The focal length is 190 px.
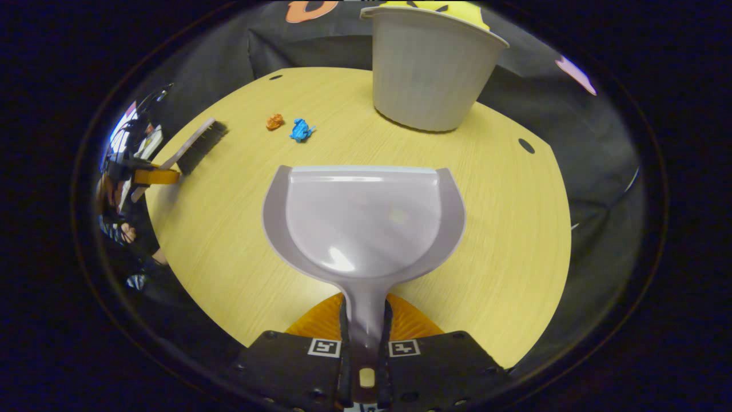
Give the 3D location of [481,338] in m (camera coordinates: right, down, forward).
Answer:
(0.153, 0.167, 0.159)

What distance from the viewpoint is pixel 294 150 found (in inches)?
10.86

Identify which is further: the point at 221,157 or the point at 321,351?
the point at 221,157

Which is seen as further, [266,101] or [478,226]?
[266,101]

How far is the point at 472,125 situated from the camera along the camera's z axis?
0.987 ft

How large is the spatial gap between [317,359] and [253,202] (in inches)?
9.90

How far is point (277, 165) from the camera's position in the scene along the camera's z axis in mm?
266

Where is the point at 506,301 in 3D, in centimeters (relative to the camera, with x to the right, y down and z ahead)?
(19.4, 11.9, 17.5)

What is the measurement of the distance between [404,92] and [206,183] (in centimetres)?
38.8

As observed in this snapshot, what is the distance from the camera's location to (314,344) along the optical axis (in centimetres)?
6.9

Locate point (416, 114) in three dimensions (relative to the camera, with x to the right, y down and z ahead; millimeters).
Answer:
(90, -204, 254)

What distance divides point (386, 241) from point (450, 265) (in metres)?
0.090

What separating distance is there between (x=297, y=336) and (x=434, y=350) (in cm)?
6.7

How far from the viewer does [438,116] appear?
245 mm

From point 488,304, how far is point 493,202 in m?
0.166

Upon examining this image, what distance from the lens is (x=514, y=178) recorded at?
24.9cm

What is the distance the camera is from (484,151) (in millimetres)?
271

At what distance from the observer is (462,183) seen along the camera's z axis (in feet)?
0.802

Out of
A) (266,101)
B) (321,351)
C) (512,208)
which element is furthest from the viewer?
(266,101)

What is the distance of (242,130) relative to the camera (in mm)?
310

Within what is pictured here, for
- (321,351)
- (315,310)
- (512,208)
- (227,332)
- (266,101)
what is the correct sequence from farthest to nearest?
(266,101) → (512,208) → (227,332) → (315,310) → (321,351)

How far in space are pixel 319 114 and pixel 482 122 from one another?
36.4 cm

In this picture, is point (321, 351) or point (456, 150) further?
point (456, 150)
